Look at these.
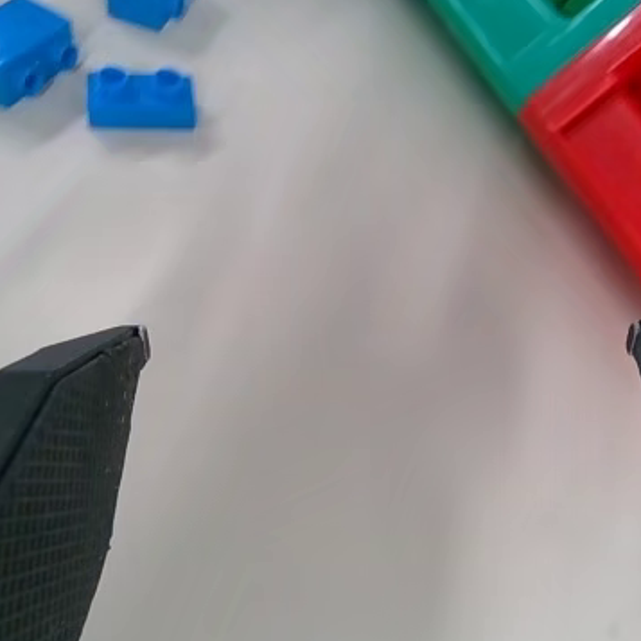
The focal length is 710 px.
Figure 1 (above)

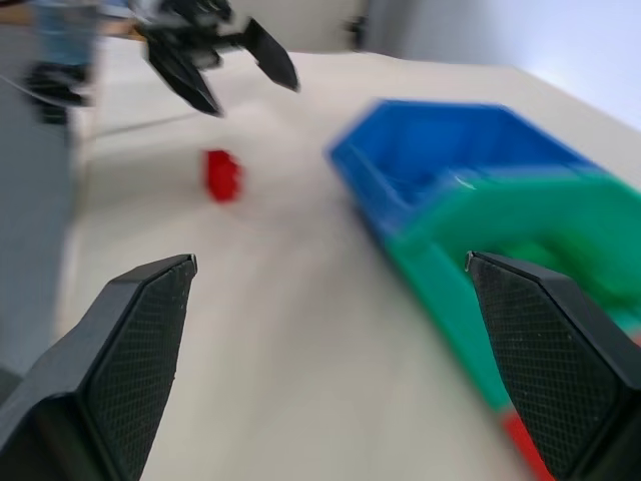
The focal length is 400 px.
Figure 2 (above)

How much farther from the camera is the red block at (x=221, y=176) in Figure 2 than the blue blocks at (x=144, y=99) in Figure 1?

8.0 centimeters

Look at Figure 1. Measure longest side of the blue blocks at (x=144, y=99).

Approximately 3.1 centimeters

